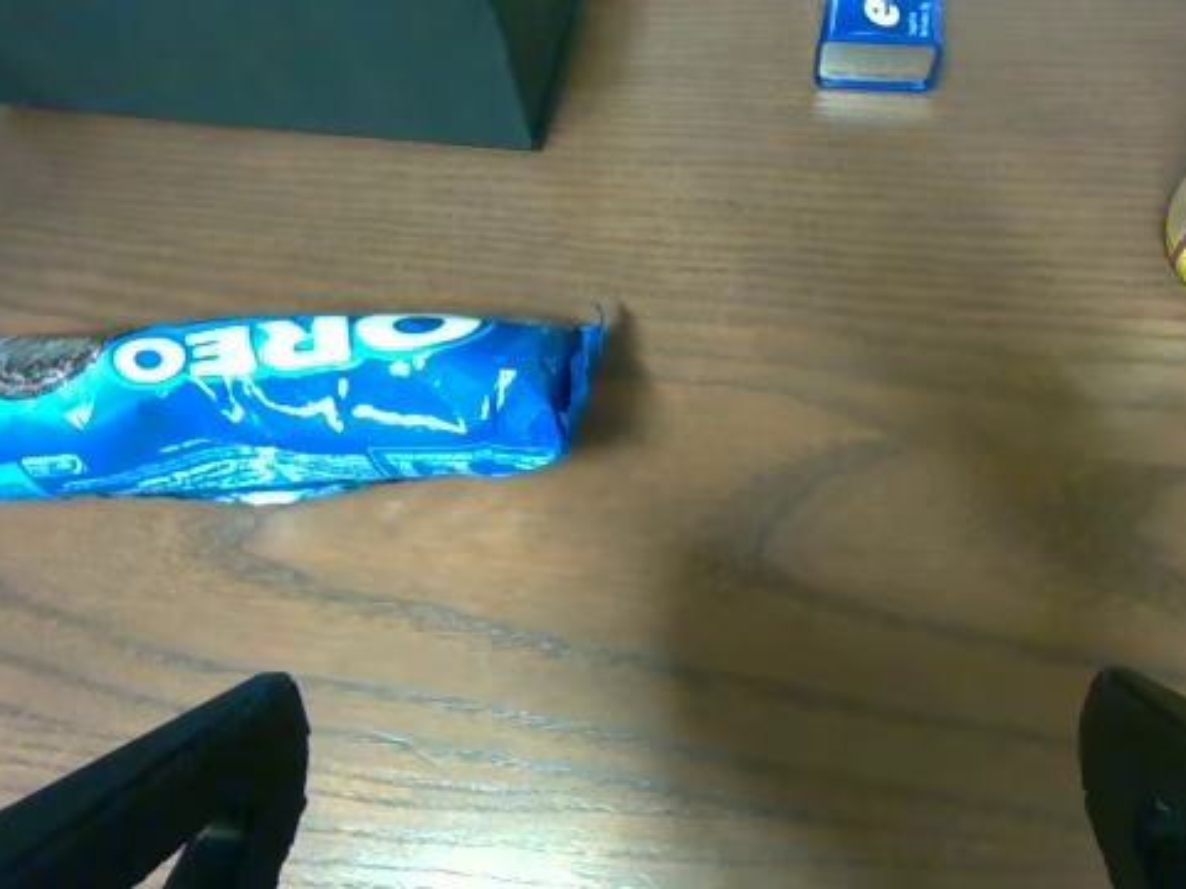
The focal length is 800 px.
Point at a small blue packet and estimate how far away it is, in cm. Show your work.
Position in the image: (878, 50)
Endpoints: (819, 45), (940, 45)
Size in the image = 940 - 819 = 121 px
Real size ≈ 3.7 cm
Distance from the camera = focal length * real size / size in the image = 800 * 3.7 / 121 = 24.5 cm
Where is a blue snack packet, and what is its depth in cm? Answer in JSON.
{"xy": [290, 408], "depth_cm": 18.3}
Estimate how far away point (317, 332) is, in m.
0.187
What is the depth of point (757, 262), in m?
0.243
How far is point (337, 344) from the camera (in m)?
0.185
